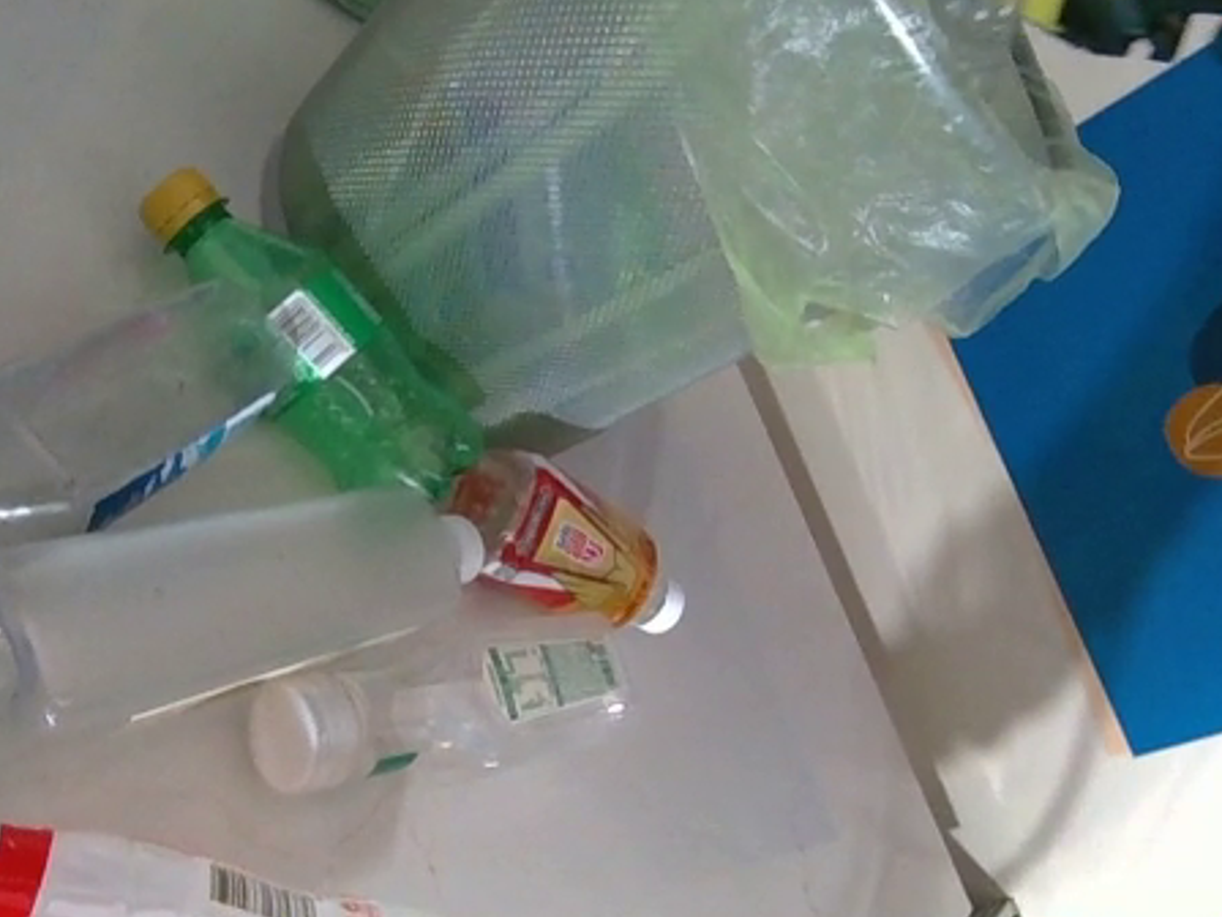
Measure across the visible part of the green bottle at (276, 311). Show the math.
Actual size ~ 16.0 cm
Edge pixels: (160, 183), (444, 496)
Size in pixels = sqrt((444 - 160)**2 + (496 - 183)**2) = 423 px
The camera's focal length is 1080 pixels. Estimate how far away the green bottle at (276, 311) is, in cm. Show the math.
Distance from the camera = focal length * actual size / size in pixels = 1080 * 16.0 / 423 = 40.9 cm
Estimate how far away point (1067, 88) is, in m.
0.724
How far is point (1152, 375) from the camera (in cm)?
71.2
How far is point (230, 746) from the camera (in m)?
0.377
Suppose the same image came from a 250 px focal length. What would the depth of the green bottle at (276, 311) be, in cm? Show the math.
Distance from the camera = focal length * actual size / size in pixels = 250 * 16.0 / 423 = 9.5 cm
